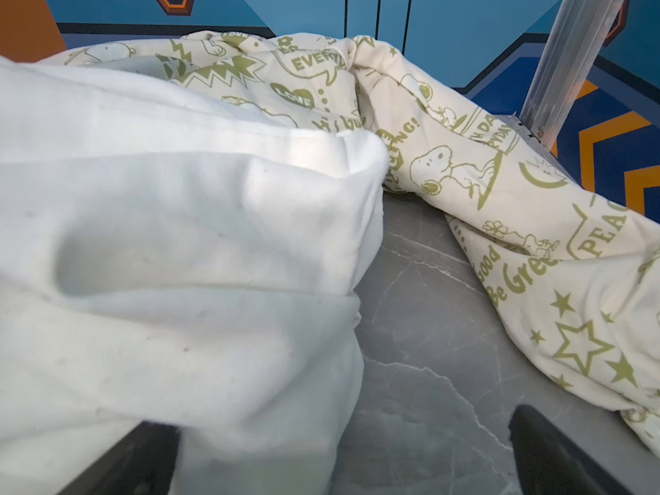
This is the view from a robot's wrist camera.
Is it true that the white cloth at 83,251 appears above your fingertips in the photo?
yes

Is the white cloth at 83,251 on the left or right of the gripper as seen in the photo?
left

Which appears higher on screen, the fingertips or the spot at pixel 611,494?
the fingertips

